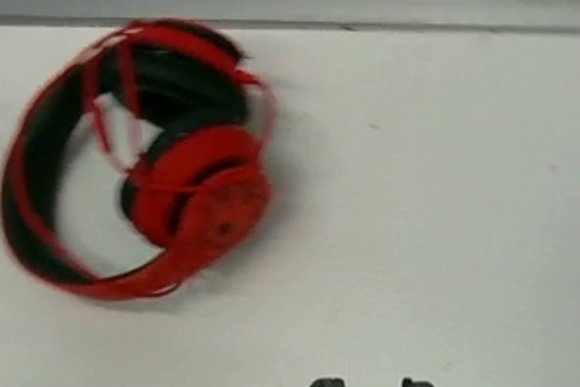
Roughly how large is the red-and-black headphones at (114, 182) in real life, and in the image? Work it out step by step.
Physical span ≈ 18.6 cm
Endpoints: (17, 255), (256, 76)
Span in pixels = √((256 − 17)² + (255 − 76)²) = 299 px
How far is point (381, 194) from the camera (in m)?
0.469
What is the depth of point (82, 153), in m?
0.534
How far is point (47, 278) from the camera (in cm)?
46.3
